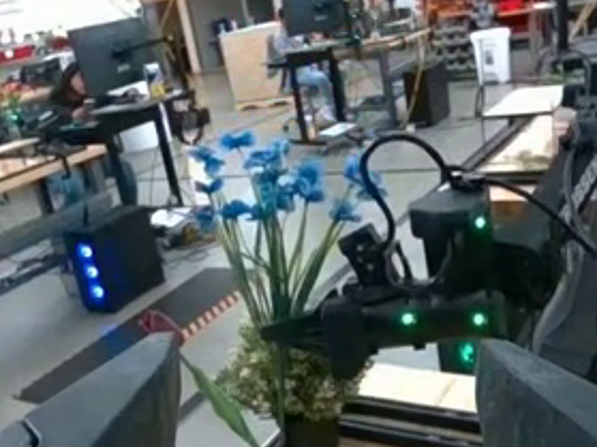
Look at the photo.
What's the depth of pixel (317, 9) in this frame? No need to be exact. Don't use digits. Answer: Five hundred thirty-nine centimetres.
Say how much deeper pixel (302, 63) sits than pixel (223, 349). No need to be exact. Don't use digits. Answer: Two hundred thirty-six centimetres.
Which has the larger distance to the camera, pixel (388, 294) or pixel (536, 152)? Answer: Pixel (536, 152).
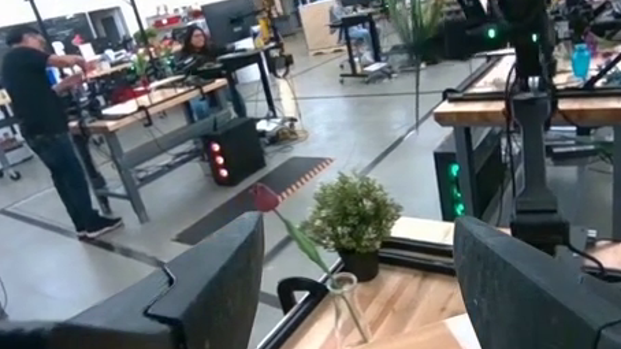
What's the depth of pixel (52, 137) in this frame? No need to be exact. Don't use digits. Answer: Three hundred thirty-three centimetres.
Say how much deeper pixel (375, 77) sits than pixel (26, 63). No need to be exact. Don't use digits. Answer: Two hundred fifty-eight centimetres.
Which has the larger distance to the camera, pixel (103, 93) or pixel (327, 130)? Answer: Pixel (327, 130).
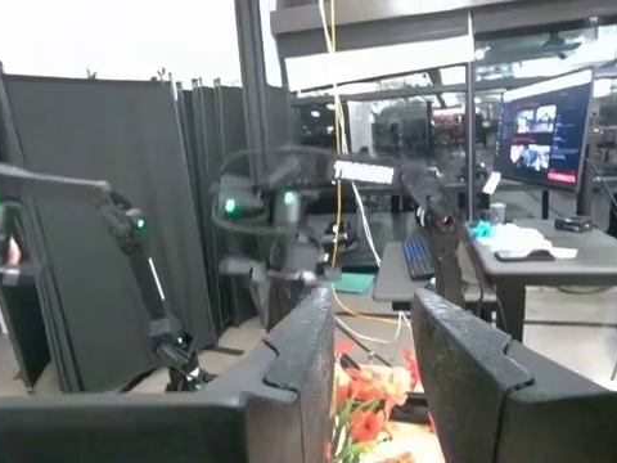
What's the depth of pixel (597, 19) in this frame? No need to be exact. Don't use digits. Answer: Three hundred twenty-three centimetres.
Say how much deeper pixel (133, 135) sits than pixel (510, 144). No need to be exact. Don't use digits. Answer: One hundred twenty-one centimetres.
Which has the larger distance to the camera, pixel (59, 46) or pixel (491, 89)? Answer: Pixel (491, 89).
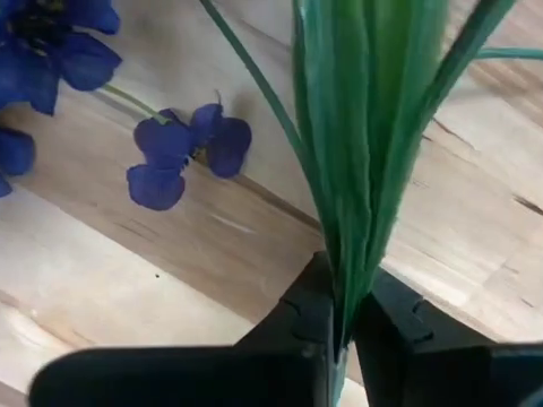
What's the depth of pixel (126, 302) in this frame? No need to be exact. Don't use digits. Answer: Fourteen centimetres.
Say how much deeper pixel (52, 198) sits than pixel (78, 78). No need to be exact. Don't use digits. Answer: Four centimetres.
